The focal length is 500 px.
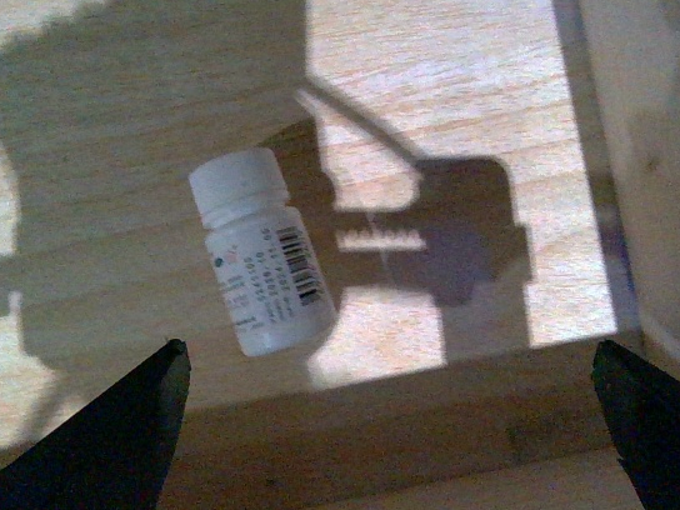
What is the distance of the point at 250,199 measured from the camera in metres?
0.13

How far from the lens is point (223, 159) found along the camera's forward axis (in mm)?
136

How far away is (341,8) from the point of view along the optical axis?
169mm

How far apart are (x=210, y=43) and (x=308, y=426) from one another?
0.13 metres

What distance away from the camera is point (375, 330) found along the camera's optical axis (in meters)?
0.16

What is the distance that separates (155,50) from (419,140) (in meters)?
0.10

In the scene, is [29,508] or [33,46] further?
[33,46]

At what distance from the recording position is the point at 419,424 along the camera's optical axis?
16.3 centimetres

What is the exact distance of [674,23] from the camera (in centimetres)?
12.9

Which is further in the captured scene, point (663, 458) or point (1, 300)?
point (1, 300)

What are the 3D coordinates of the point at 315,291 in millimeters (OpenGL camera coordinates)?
(-6, -10, -133)

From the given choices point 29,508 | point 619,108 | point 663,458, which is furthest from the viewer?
point 619,108

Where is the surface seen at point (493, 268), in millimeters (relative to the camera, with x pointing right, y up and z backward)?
(51, -4, -165)

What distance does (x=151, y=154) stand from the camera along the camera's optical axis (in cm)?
16.7

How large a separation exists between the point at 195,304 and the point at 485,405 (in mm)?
101

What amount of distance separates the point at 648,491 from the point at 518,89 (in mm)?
128

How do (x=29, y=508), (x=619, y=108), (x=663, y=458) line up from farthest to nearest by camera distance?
1. (x=619, y=108)
2. (x=663, y=458)
3. (x=29, y=508)

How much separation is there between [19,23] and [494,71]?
0.535ft

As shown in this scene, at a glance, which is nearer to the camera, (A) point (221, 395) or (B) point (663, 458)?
(B) point (663, 458)

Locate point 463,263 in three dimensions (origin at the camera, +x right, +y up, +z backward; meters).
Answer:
(0.041, -0.003, -0.165)

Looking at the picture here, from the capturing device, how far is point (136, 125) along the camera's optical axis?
167 mm

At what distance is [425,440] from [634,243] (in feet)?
0.31

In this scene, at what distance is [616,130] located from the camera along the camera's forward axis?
0.16 metres
